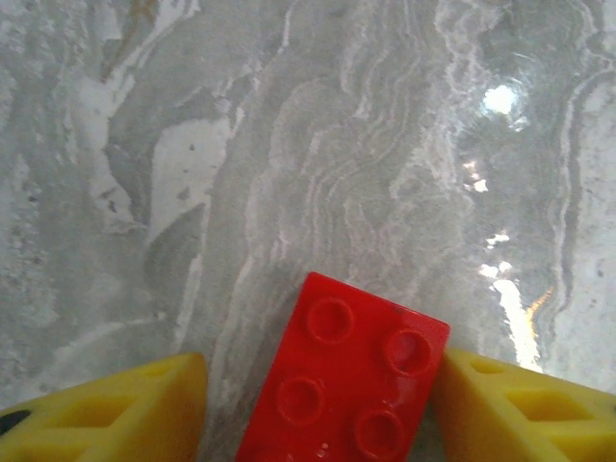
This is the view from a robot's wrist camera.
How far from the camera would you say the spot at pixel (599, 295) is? 3.7in
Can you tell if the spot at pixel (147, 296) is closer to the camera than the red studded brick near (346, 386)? Nope
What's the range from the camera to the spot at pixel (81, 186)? 4.1in
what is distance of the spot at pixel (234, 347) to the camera 3.8in
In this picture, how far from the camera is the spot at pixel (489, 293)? 3.8in
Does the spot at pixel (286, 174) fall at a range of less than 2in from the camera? Nope
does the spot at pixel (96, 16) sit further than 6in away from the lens Nope
